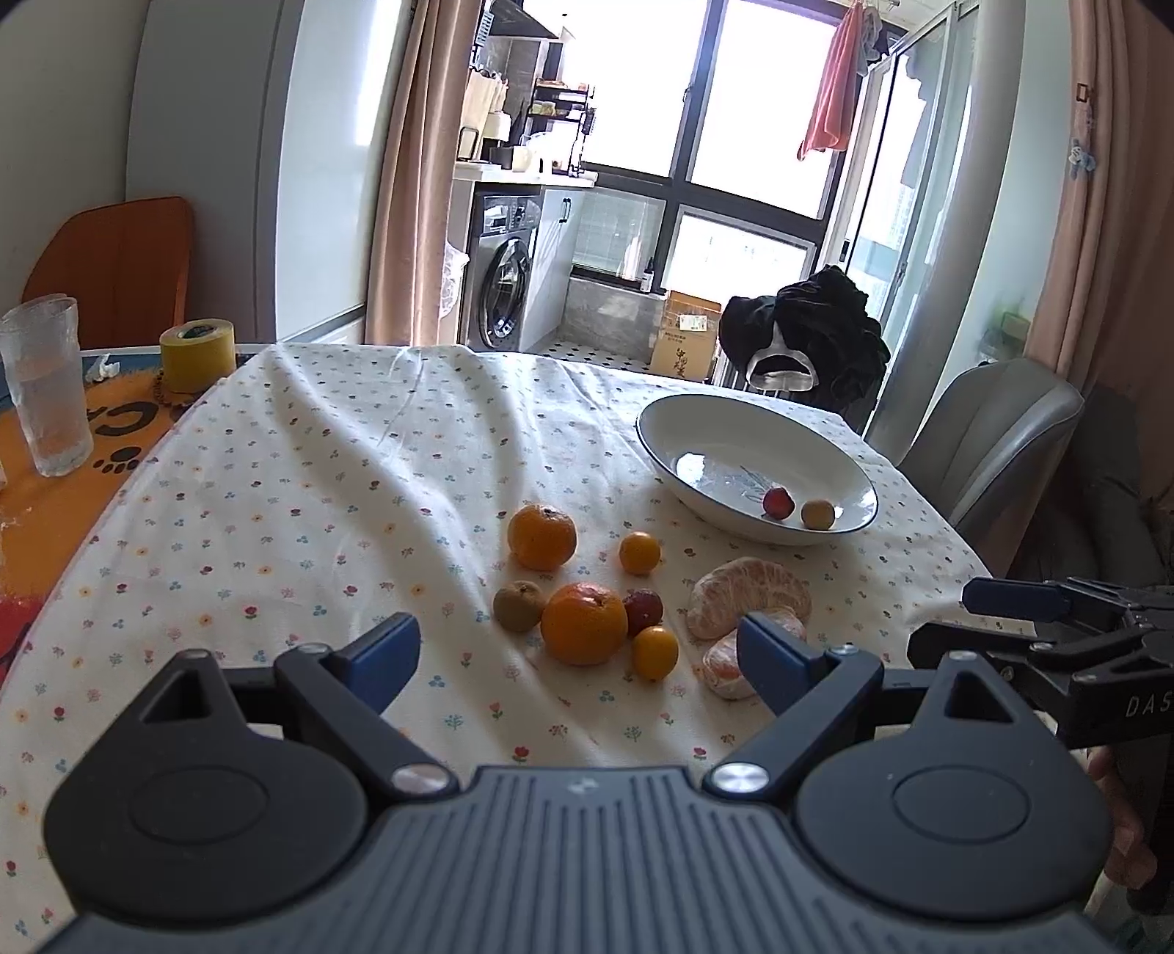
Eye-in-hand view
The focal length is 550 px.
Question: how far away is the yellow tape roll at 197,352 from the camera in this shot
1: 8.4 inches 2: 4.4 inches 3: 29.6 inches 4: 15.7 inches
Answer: 4

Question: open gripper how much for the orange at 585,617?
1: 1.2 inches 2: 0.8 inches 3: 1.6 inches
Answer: 3

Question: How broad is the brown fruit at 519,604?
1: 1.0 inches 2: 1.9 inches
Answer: 1

